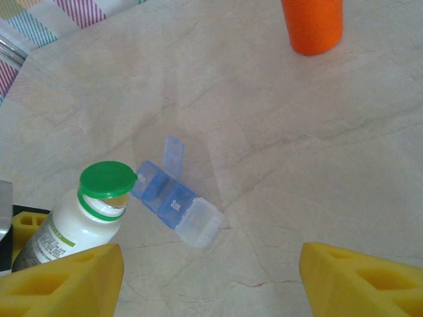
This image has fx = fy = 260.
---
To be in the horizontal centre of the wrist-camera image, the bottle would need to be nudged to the right.
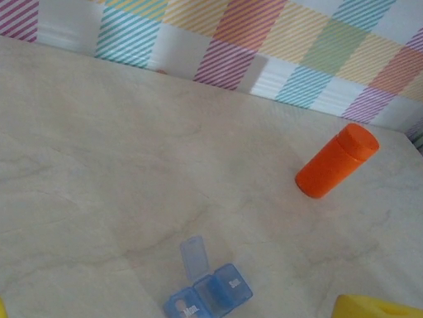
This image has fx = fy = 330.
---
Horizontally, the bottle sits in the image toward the right.
